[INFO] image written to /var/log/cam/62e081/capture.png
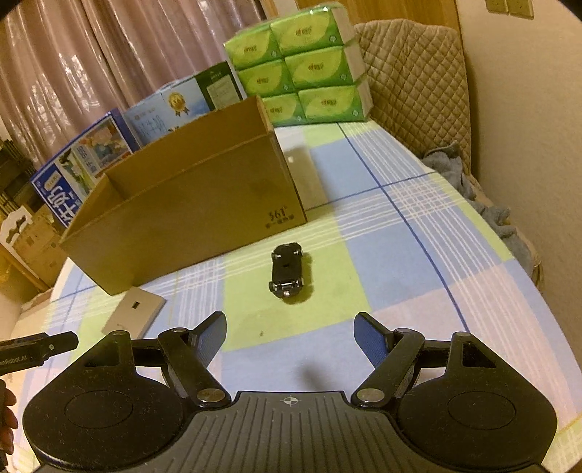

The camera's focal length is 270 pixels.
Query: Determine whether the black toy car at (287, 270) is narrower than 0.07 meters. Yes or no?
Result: yes
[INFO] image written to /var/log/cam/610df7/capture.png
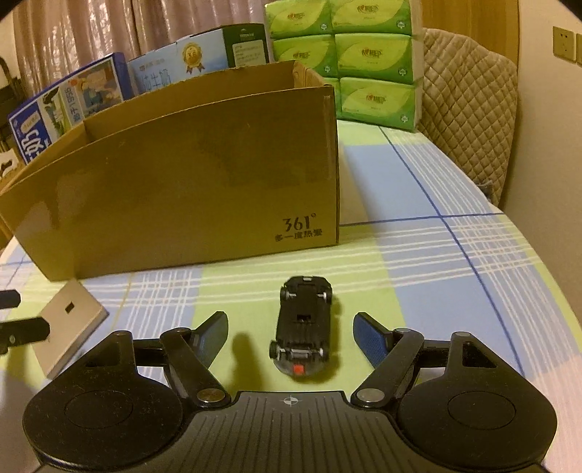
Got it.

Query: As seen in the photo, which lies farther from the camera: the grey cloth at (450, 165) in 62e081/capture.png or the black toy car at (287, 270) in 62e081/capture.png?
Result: The grey cloth is further away.
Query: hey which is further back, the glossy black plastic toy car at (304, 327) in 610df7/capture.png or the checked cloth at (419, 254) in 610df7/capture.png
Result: I think the checked cloth.
